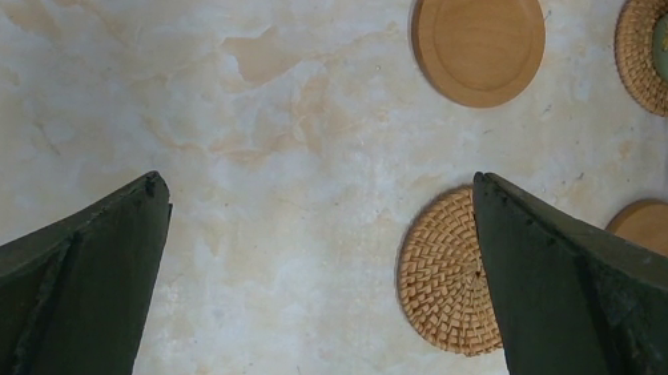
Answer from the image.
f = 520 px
which way should the woven coaster located at (442, 289) move sideways to be horizontally centered in the image? one word please. left
If we want the gripper closer to the smooth wooden coaster located at (478, 25), do we nudge it right or left? right
Hey, if I nudge the gripper 3 cm forward, are the fingertips going to end up short of the woven coaster located at (442, 289)? Return a boolean. true
If someone slid the woven coaster located at (442, 289) over to the smooth wooden coaster located at (478, 25), would it travel up or down in the frame? up
Would the fingertips undershoot the smooth wooden coaster located at (478, 25) if the gripper advanced 30 cm? Return a boolean. false
